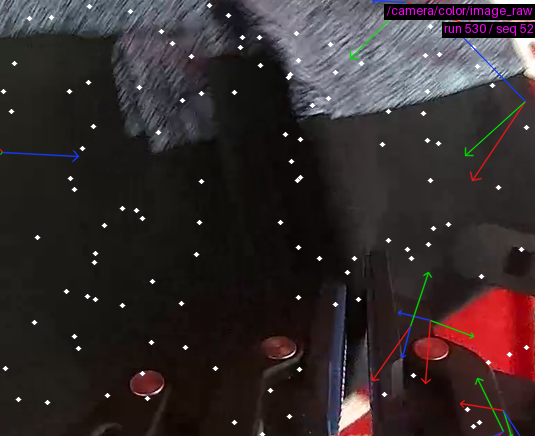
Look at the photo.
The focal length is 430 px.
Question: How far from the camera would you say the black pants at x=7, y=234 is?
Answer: 5.3 inches.

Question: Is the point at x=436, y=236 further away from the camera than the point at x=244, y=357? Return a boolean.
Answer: True

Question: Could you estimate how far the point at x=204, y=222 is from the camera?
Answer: 6.2 inches.

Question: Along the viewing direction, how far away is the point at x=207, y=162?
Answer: 6.3 inches.

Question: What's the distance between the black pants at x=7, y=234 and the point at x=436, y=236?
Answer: 6.6 inches.

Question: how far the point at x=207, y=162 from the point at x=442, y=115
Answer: 4.3 inches.

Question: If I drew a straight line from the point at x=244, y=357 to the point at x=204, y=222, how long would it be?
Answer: 3.2 inches.

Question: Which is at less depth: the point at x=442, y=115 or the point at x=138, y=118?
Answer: The point at x=138, y=118.

